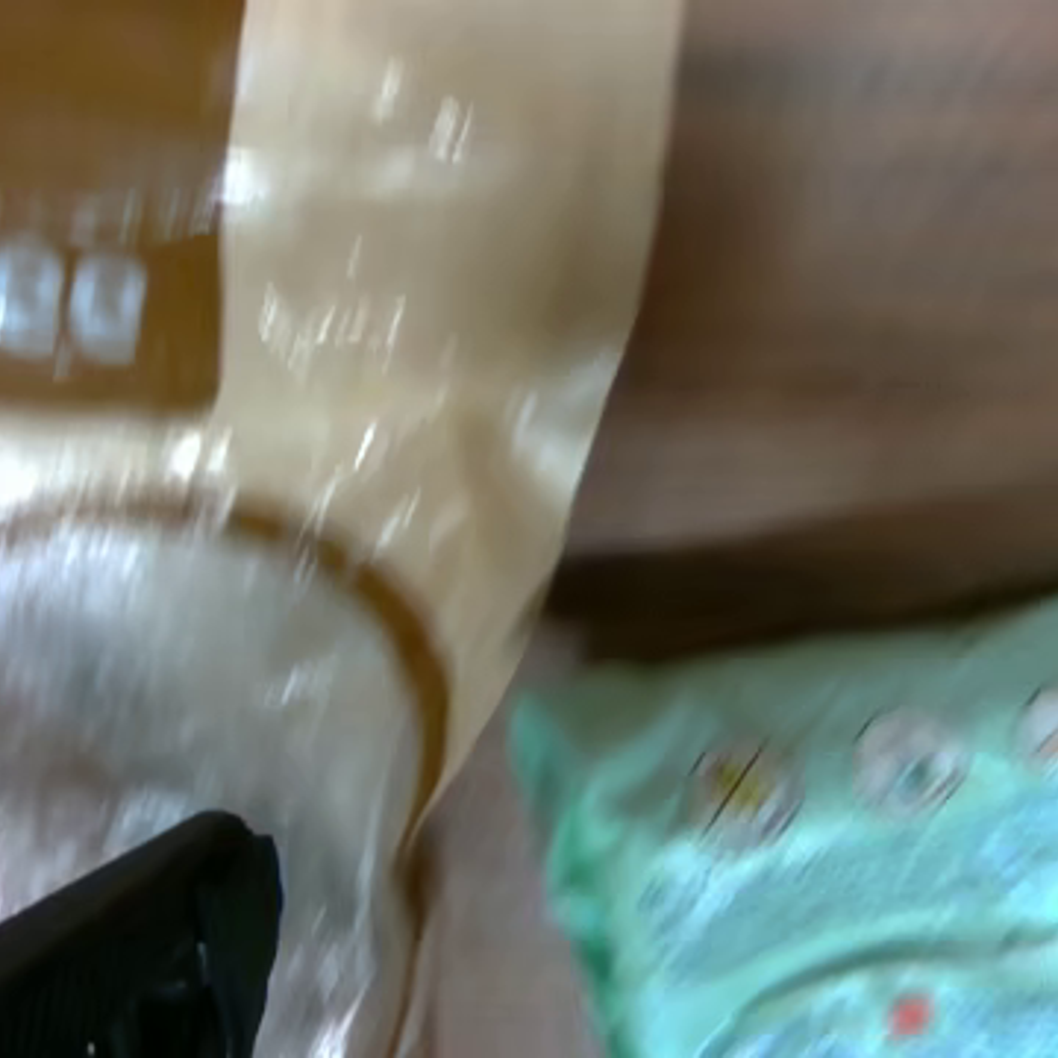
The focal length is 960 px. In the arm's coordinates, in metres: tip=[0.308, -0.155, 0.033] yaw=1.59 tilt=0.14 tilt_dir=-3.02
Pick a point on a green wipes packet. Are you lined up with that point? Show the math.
Green wipes packet: pixel (830, 803)
Spot straight below the gripper: (661, 753)
Offset right in the image: about 0.021 m
Offset up in the image: about -0.006 m
Image right, in the arm's axes = (cos(yaw), sin(yaw)) = (cos(1.59), sin(1.59)) = (-0.019, 1.000)
Image up, in the arm's axes = (-sin(yaw), cos(yaw)) = (-1.000, -0.019)
Move = offset right * image right + offset up * image up = 0.021 * (-0.019, 1.000) + (-0.006) * (-1.000, -0.019) = (0.006, 0.021) m
Goal = tip + move = (0.308, -0.155) + (0.006, 0.021) = (0.314, -0.134) m
Length of the move = sqrt(0.006^2 + 0.021^2) = 0.022 m
Lined up (within 0.02 m)? 0.022 >= 0.02, so no
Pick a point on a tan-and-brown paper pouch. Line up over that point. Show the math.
Tan-and-brown paper pouch: pixel (183, 260)
Spot straight below the gripper: (661, 753)
Offset right in the image: about -0.050 m
Offset up in the image: about 0.058 m
Image right, in the arm's axes = (cos(yaw), sin(yaw)) = (cos(1.59), sin(1.59)) = (-0.019, 1.000)
Image up, in the arm's axes = (-sin(yaw), cos(yaw)) = (-1.000, -0.019)
Move = offset right * image right + offset up * image up = -0.050 * (-0.019, 1.000) + 0.058 * (-1.000, -0.019) = (-0.057, -0.051) m
Goal = tip + move = (0.308, -0.155) + (-0.057, -0.051) = (0.251, -0.206) m
Length of the move = sqrt((-0.057)^2 + (-0.051)^2) = 0.076 m
Lined up already (within 0.02 m)? 0.076 >= 0.02, so no
